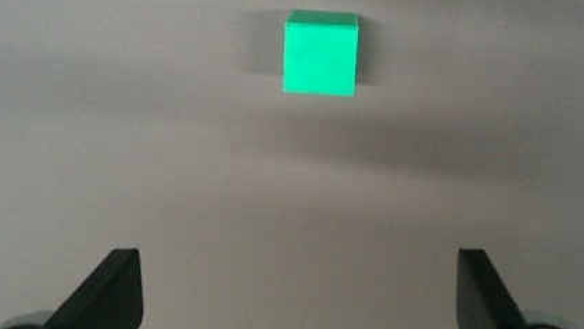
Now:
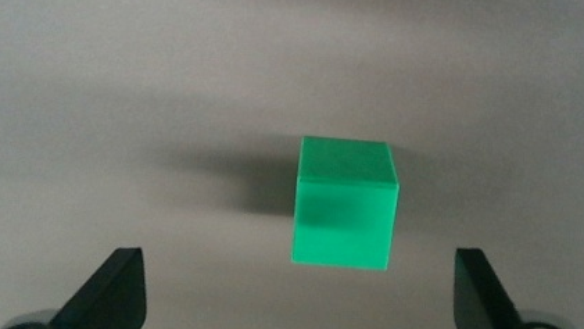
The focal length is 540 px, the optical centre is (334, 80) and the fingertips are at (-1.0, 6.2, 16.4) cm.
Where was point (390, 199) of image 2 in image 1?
[352, 37]
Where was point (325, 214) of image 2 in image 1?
[306, 52]
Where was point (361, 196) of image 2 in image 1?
[331, 37]
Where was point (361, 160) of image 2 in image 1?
[334, 18]
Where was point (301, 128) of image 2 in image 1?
[291, 4]
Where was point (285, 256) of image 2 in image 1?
[277, 96]
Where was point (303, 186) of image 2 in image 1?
[289, 30]
